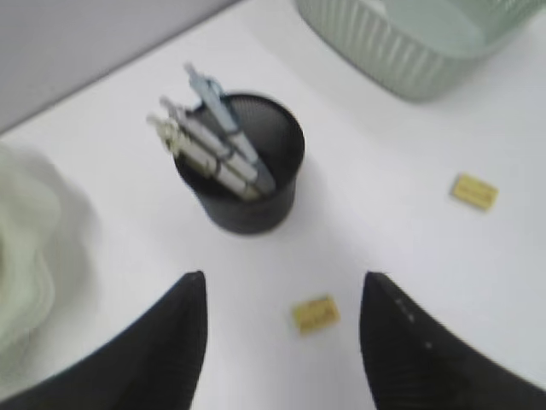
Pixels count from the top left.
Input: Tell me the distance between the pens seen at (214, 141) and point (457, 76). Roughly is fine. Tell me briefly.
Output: Just about 21 cm.
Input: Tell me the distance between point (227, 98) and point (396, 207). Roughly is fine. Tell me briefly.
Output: Just about 17 cm.
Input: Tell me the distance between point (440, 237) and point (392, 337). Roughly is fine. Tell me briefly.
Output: Just about 27 cm.
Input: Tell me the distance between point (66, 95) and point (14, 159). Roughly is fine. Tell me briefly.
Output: Just about 8 cm.
